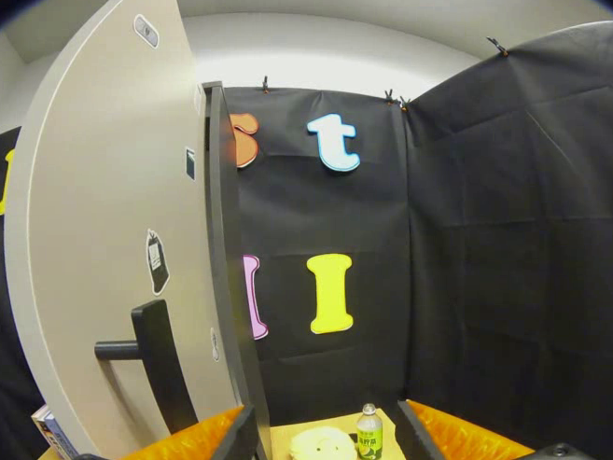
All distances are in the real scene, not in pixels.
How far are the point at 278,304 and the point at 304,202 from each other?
394 mm

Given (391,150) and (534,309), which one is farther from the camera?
(391,150)

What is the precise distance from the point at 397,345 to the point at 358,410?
0.326 meters

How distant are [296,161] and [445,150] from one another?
20.35 inches

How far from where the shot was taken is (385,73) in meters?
1.228

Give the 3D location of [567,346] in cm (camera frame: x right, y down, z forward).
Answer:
(62.7, 28.4, 47.8)

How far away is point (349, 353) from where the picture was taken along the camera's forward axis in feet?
3.190

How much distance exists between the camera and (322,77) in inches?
45.34

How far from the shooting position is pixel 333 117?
1089mm

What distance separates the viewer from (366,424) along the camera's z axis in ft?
1.663

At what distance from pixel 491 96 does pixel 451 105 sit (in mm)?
185

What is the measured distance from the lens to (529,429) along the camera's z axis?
1.587 feet

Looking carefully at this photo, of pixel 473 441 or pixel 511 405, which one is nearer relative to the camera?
pixel 473 441

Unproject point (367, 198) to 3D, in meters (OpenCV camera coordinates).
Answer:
(0.214, -0.134, 1.076)

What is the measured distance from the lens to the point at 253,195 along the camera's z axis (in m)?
0.979

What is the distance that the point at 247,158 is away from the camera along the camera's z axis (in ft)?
3.252

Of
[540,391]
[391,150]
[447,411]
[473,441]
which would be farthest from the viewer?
[391,150]
